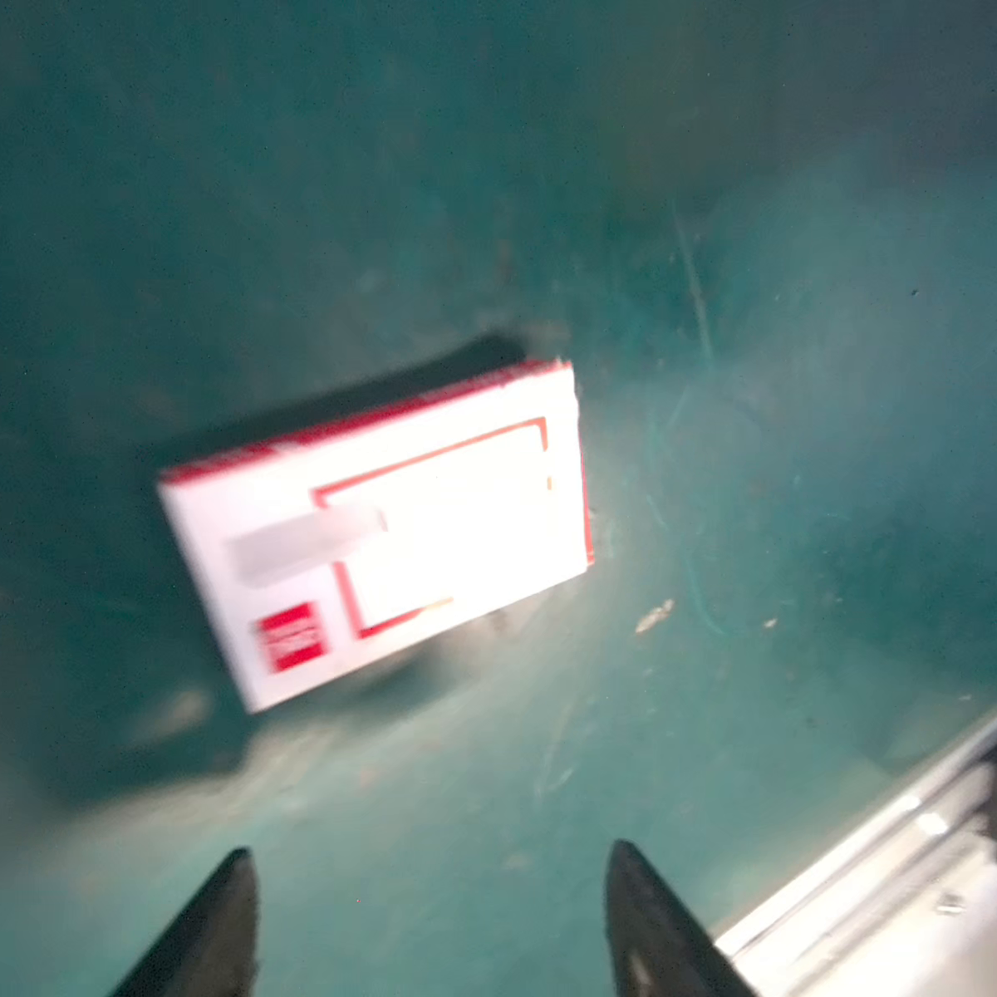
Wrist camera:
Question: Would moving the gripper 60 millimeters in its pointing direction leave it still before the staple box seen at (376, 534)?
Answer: No

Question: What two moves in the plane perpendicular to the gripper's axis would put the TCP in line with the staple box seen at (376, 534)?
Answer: Left 8 millimeters; up 45 millimeters

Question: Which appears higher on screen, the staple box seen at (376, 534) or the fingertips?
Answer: The staple box seen at (376, 534)

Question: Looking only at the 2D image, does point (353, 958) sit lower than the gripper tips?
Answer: Yes

